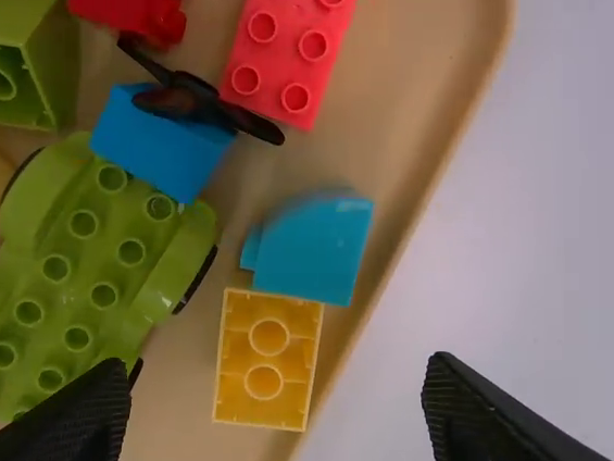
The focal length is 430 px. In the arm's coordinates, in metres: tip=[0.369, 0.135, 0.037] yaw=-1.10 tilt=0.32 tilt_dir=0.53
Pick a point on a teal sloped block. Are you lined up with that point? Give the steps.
Teal sloped block: at (312, 249)
Where the gripper would land: (279, 313)
Gap right in the image ≈ 0.009 m
Gap up in the image ≈ 0.024 m
Image right, in the arm's axes = (cos(yaw), sin(yaw)) = (cos(-1.10), sin(-1.10)) = (0.454, -0.891)
Image up, in the arm's axes = (-sin(yaw), cos(yaw)) = (0.891, 0.454)
Move = gap right × image right + gap up × image up = 0.009 × (0.454, -0.891) + 0.024 × (0.891, 0.454) = (0.025, 0.003) m
Target = tip + move = (0.369, 0.135) + (0.025, 0.003) = (0.394, 0.138) m
Length of the move = √(0.025² + 0.003²) = 0.025 m
Lined up (within 0.02 m)? 0.025 ≥ 0.02, so no
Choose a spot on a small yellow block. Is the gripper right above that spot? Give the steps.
Small yellow block: at (267, 360)
Where the gripper would land: (279, 313)
Gap right in the image ≈ -0.004 m
Gap up in the image ≈ -0.017 m
Image right, in the arm's axes = (cos(yaw), sin(yaw)) = (cos(-1.10), sin(-1.10)) = (0.454, -0.891)
Image up, in the arm's axes = (-sin(yaw), cos(yaw)) = (0.891, 0.454)
Move = gap right × image right + gap up × image up = -0.004 × (0.454, -0.891) + (-0.017) × (0.891, 0.454) = (-0.017, -0.004) m
Target = tip + move = (0.369, 0.135) + (-0.017, -0.004) = (0.352, 0.131) m
Length of the move = √((-0.017)² + (-0.004)²) = 0.017 m
Lined up (within 0.02 m)? 0.017 < 0.02, so yes
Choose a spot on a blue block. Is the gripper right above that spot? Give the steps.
Blue block: at (161, 145)
Where the gripper would land: (279, 313)
Gap right in the image ≈ -0.033 m
Gap up in the image ≈ 0.053 m
Image right, in the arm's axes = (cos(yaw), sin(yaw)) = (cos(-1.10), sin(-1.10)) = (0.454, -0.891)
Image up, in the arm's axes = (-sin(yaw), cos(yaw)) = (0.891, 0.454)
Move = gap right × image right + gap up × image up = -0.033 × (0.454, -0.891) + 0.053 × (0.891, 0.454) = (0.032, 0.053) m
Target = tip + move = (0.369, 0.135) + (0.032, 0.053) = (0.401, 0.188) m
Length of the move = √(0.032² + 0.053²) = 0.062 m
Lined up (within 0.02 m)? 0.062 ≥ 0.02, so no
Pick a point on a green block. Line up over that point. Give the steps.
Green block: at (1, 51)
Where the gripper would land: (279, 313)
Gap right in the image ≈ -0.079 m
Gap up in the image ≈ 0.079 m
Image right, in the arm's axes = (cos(yaw), sin(yaw)) = (cos(-1.10), sin(-1.10)) = (0.454, -0.891)
Image up, in the arm's axes = (-sin(yaw), cos(yaw)) = (0.891, 0.454)
Move = gap right × image right + gap up × image up = -0.079 × (0.454, -0.891) + 0.079 × (0.891, 0.454) = (0.035, 0.106) m
Target = tip + move = (0.369, 0.135) + (0.035, 0.106) = (0.404, 0.241) m
Length of the move = √(0.035² + 0.106²) = 0.112 m
Lined up before the move (within 0.02 m)? 0.112 ≥ 0.02, so no
